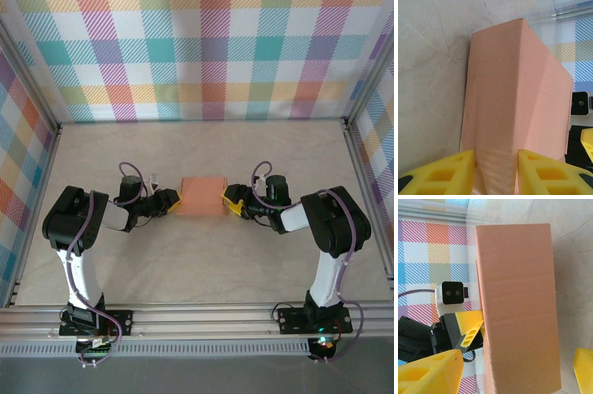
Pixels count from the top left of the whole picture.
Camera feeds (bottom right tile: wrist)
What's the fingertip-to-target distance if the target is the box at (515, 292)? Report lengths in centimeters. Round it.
I'd put it at 4 centimeters.
